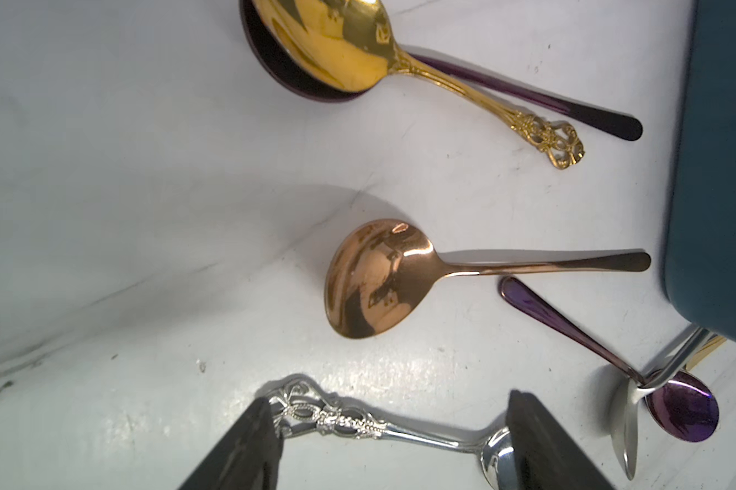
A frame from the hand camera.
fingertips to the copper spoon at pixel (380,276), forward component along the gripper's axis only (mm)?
43
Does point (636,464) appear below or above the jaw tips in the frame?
below
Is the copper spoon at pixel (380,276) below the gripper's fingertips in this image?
no
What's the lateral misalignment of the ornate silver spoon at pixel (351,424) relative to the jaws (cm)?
left 1.3
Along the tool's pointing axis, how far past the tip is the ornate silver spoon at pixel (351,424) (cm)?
3.1
